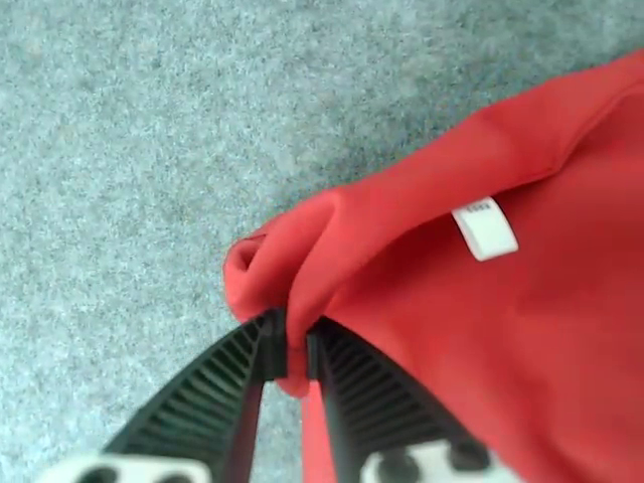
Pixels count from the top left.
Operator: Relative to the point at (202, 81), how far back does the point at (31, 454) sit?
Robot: Approximately 2.8 centimetres.
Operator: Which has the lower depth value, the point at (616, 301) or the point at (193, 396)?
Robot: The point at (193, 396).
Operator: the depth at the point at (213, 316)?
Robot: Approximately 18.9 centimetres.
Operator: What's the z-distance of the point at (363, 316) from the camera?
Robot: Approximately 15.7 centimetres.
